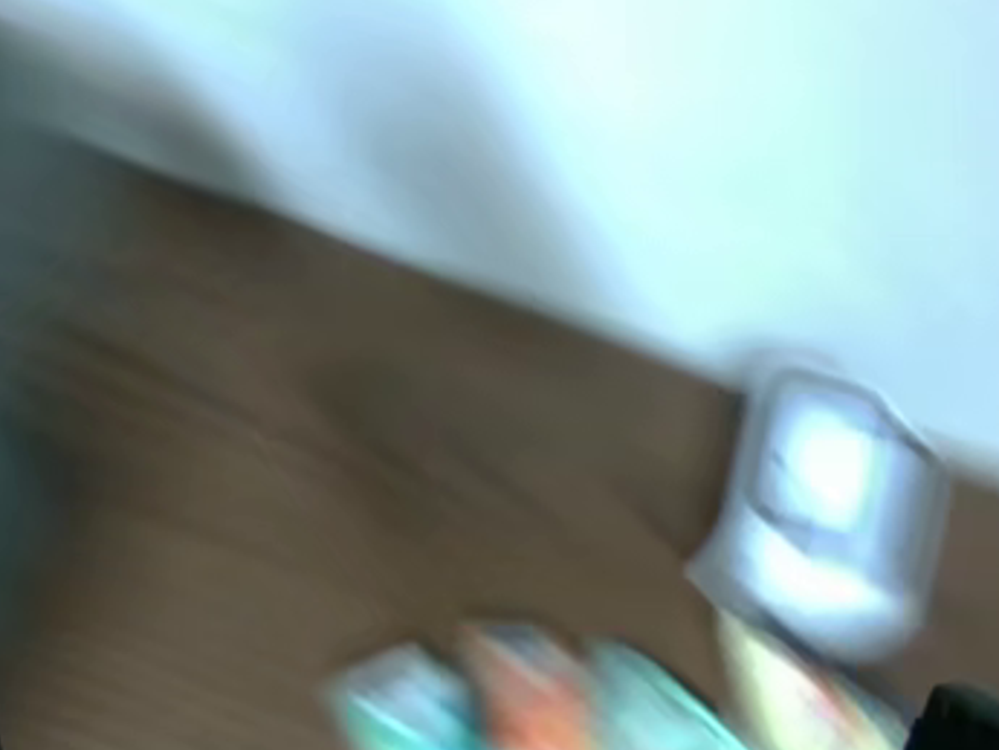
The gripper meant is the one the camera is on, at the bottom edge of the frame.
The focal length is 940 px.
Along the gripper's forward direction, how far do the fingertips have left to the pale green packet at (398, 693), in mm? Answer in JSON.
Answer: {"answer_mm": 301}
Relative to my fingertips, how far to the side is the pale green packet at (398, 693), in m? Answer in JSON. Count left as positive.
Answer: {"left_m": 0.026}
